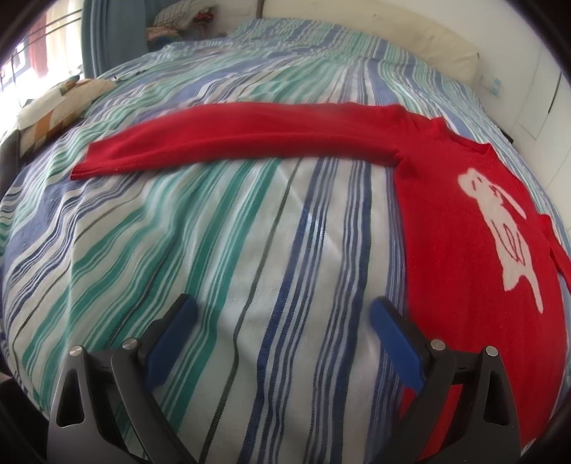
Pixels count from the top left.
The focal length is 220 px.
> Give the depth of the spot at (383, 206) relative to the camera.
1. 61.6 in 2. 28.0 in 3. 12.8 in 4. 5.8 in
4. 5.8 in
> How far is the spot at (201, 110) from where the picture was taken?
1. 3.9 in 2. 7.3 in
2. 7.3 in
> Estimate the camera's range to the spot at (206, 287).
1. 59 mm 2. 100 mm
2. 100 mm
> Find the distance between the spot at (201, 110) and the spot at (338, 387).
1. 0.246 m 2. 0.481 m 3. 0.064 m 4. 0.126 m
1. 0.246 m
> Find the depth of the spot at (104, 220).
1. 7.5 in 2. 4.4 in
2. 4.4 in
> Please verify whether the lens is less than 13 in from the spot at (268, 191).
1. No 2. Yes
2. Yes
